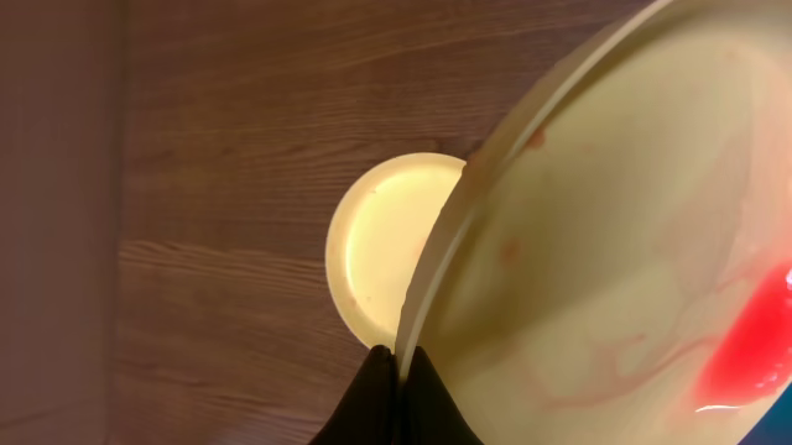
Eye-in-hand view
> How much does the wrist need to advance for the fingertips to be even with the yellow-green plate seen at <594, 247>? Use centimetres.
About 2.9 cm.
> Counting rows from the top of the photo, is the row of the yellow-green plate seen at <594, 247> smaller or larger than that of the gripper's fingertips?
Smaller.
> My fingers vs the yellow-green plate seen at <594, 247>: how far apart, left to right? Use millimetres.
57 mm right.
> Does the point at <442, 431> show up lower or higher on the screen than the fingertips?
Lower.
